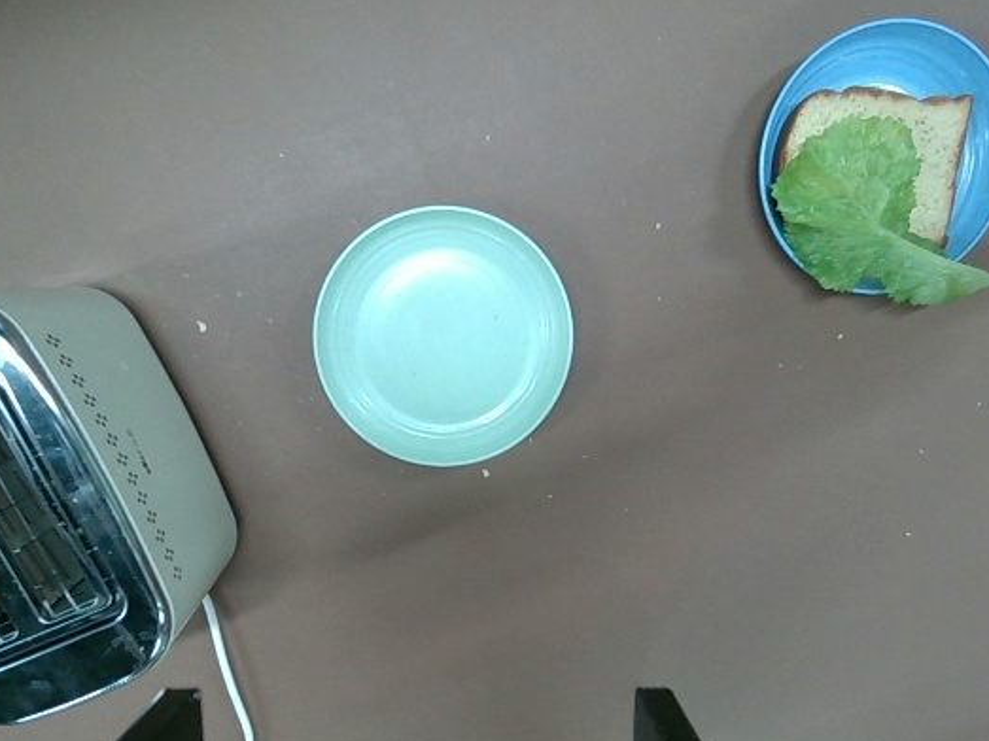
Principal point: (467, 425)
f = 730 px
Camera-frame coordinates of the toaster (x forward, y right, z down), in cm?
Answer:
40.0, -23.8, -1.4
